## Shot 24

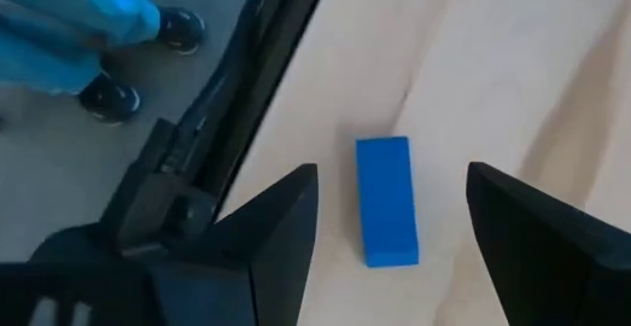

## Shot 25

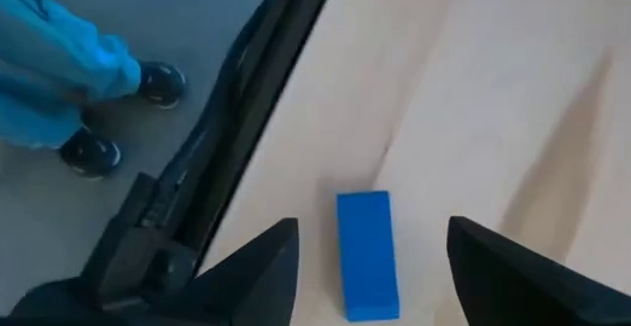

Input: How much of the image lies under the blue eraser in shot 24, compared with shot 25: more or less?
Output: more
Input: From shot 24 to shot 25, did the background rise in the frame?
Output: no
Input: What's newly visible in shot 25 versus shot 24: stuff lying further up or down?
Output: up
